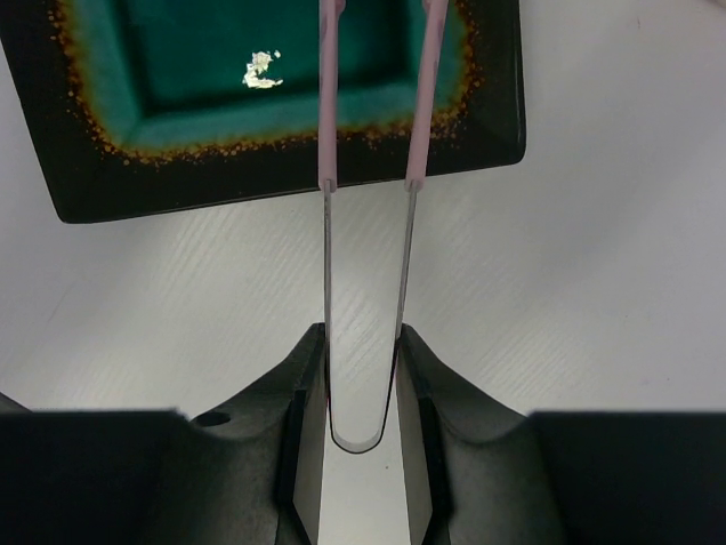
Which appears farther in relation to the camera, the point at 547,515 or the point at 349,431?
the point at 349,431

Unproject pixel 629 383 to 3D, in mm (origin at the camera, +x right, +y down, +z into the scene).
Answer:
(142, 59, 234)

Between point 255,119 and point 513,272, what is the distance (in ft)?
0.46

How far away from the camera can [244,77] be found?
195mm

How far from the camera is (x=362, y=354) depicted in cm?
24.4

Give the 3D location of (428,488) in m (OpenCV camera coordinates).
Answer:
(0.011, 0.035, 0.071)

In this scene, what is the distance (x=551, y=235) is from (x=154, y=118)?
192 mm

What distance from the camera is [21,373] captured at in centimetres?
25.4

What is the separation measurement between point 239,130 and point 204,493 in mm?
179

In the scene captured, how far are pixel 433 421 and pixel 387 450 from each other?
0.643ft

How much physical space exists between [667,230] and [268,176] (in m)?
0.19

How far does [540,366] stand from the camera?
23.4cm

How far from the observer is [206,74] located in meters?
0.20

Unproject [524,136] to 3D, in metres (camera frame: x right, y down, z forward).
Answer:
(0.066, -0.056, 0.182)

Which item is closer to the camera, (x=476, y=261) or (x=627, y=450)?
(x=627, y=450)

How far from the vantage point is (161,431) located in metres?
0.04

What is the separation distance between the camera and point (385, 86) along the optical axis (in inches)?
7.52

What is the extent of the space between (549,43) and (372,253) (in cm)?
12.2

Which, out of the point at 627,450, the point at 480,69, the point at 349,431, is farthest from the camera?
the point at 349,431

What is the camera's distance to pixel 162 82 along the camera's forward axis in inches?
7.76

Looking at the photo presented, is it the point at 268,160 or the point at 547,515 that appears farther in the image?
the point at 268,160

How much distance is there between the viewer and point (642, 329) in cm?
22.5

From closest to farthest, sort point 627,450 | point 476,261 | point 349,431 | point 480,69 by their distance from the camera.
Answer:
point 627,450
point 480,69
point 476,261
point 349,431
